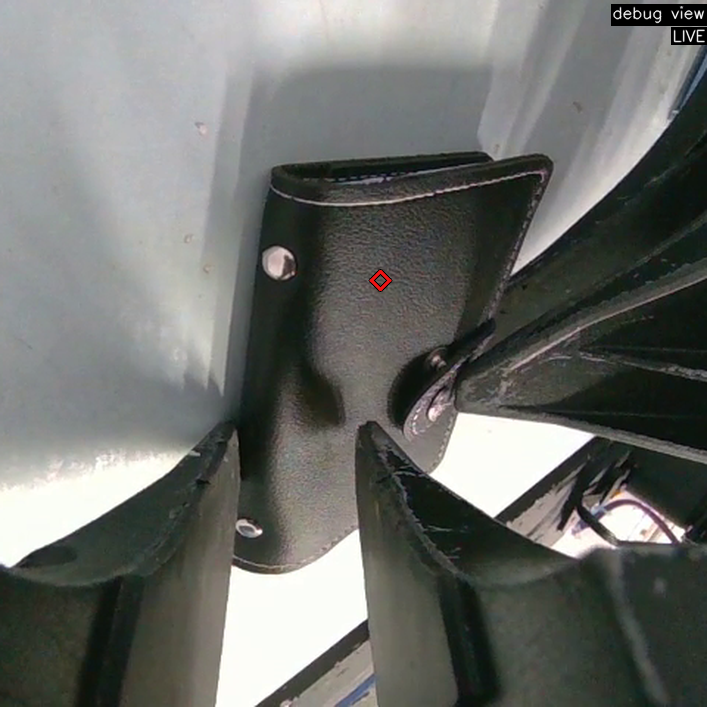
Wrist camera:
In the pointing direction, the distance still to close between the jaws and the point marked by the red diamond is 1.6 centimetres.
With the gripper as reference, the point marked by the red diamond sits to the right.
